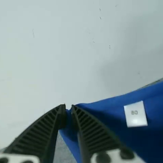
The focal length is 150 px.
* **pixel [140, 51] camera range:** 28.1 centimeters
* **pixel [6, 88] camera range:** 29.1 centimeters
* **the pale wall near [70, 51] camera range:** 26.1 centimeters
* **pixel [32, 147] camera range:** 8.2 centimeters
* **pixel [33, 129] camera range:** 9.6 centimeters
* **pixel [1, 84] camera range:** 28.4 centimeters
